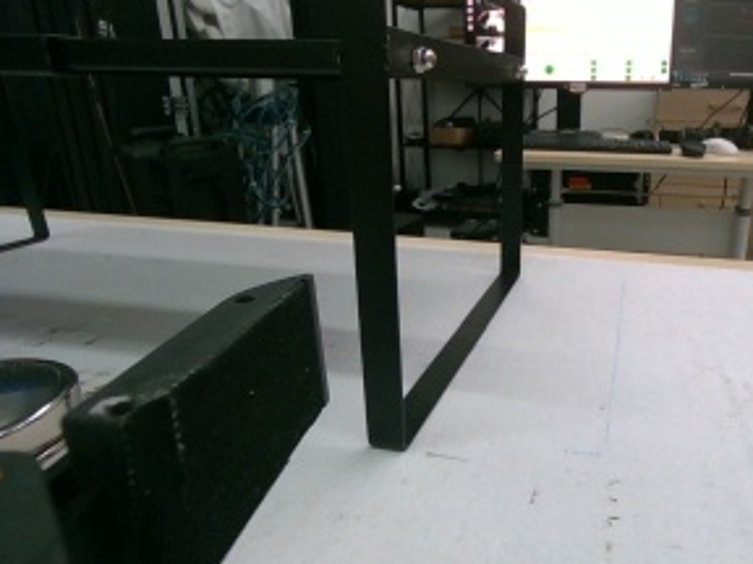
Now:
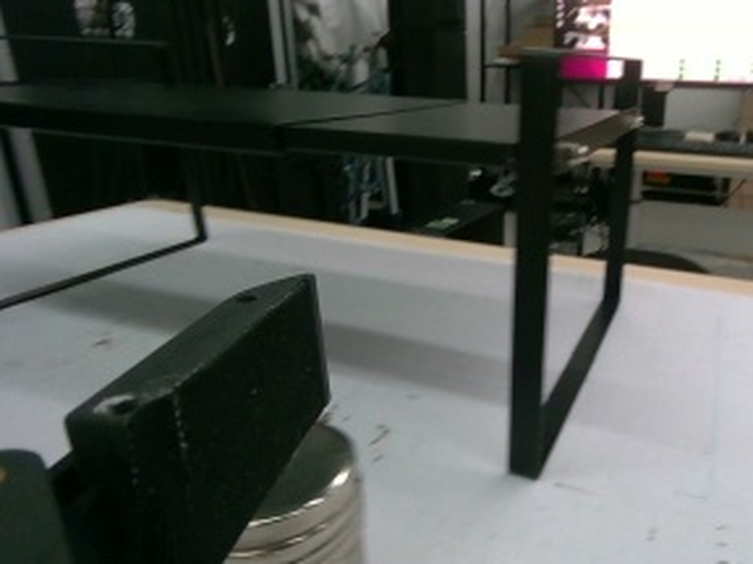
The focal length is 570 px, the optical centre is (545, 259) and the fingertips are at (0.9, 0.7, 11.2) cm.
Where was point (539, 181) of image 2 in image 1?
[371, 85]
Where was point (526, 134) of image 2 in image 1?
[350, 21]
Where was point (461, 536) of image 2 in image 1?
[300, 520]
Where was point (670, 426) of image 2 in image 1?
[564, 386]
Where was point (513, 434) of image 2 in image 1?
[368, 406]
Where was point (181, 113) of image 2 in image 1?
out of view
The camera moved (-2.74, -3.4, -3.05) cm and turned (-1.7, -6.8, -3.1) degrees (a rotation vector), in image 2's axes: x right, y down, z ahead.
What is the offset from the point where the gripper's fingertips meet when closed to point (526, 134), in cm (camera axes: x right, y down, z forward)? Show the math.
Match in image 1: (350, 21)
Lens distortion: small
Without the rotation = (350, 21) rotated by (1.7, 6.8, 3.1) degrees = (434, 0)
Disparity in y = 0 - 134 = -134 px
Pixels from centre = 0 - 259 = -259 px
Depth = (focal length * move down - pixels from centre * move ahead) / disparity = (570 * (-3.4) - (-259) * (-3.05)) / (-134) = (-1938 - 789.95) / (-134) = -2727.95 / (-134) = 20.4 cm
Right of the camera = (x - centre x) * depth / focal length = (526 - 545) * 20.4 / 570 = -0.7 cm
Down from the camera = (y - centre y) * depth / focal length = (134 - 259) * 20.4 / 570 = -4.5 cm
Offset = (right, down, depth) - fingertips = (-0.7, -4.5, 20.4) - (0.9, 0.7, 11.2) = (-1.6, -5.2, 9.2) cm
Would the fingertips close on that exact spot? no
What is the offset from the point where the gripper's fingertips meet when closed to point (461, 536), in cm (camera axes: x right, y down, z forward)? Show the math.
Match in image 1: (300, 520)
Lens distortion: small
Without the rotation = (300, 520) rotated by (1.7, 6.8, 3.1) degrees = (367, 478)
Disparity in x = 367 - 461 = -94 px
Pixels from centre = 367 - 545 = -178 px
Depth = (focal length * move right - pixels from centre * move ahead) / disparity = (570 * (-2.74) - (-178) * (-3.05)) / (-94) = (-1561.8 - 542.9) / (-94) = -2104.7 / (-94) = 22.4 cm
Right of the camera = (x - centre x) * depth / focal length = (461 - 545) * 22.4 / 570 = -3.3 cm
Down from the camera = (y - centre y) * depth / focal length = (536 - 259) * 22.4 / 570 = 10.9 cm
Offset = (right, down, depth) - fingertips = (-3.3, 10.9, 22.4) - (0.9, 0.7, 11.2) = (-4.2, 10.2, 11.2) cm
Would the fingertips close on that exact spot? no
